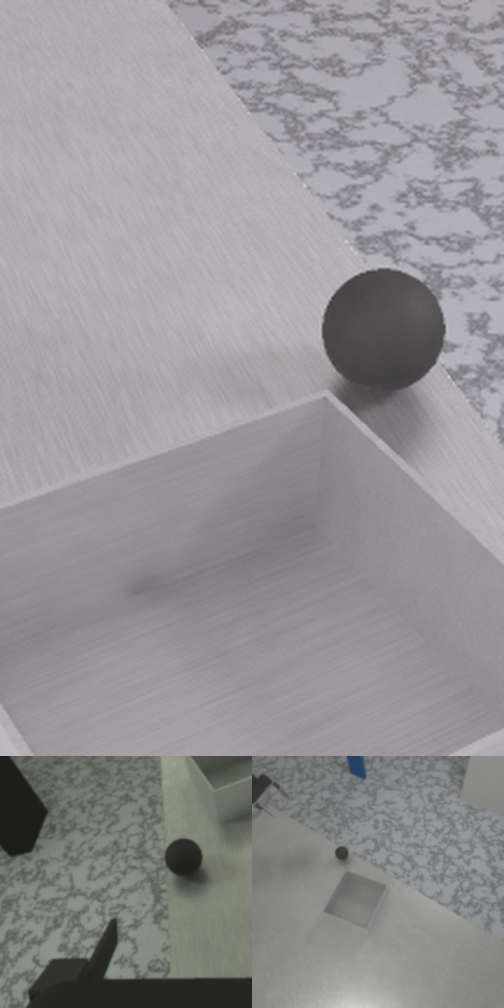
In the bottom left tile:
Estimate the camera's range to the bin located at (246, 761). Approximately 57.1 centimeters
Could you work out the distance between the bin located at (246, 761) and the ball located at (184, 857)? Approximately 32.1 centimeters
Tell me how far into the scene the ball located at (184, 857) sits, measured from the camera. Approximately 40.9 centimeters
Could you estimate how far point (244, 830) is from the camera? Approximately 46.2 centimeters
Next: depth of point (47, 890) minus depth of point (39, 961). Approximately 30.1 centimeters
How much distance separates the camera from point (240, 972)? Approximately 33.6 centimeters
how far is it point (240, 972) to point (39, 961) Approximately 139.0 centimeters
